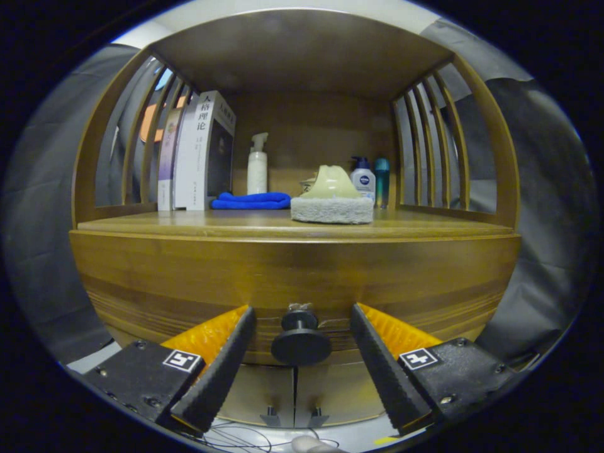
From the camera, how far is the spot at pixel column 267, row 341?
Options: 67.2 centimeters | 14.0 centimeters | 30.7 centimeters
14.0 centimeters
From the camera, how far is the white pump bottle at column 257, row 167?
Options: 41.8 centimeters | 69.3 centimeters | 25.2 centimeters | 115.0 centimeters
41.8 centimeters
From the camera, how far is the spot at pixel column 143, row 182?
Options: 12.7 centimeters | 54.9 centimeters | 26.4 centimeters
26.4 centimeters
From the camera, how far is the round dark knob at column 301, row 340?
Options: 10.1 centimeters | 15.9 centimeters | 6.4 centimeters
10.1 centimeters
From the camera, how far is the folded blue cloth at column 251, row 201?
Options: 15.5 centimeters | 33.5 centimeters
33.5 centimeters
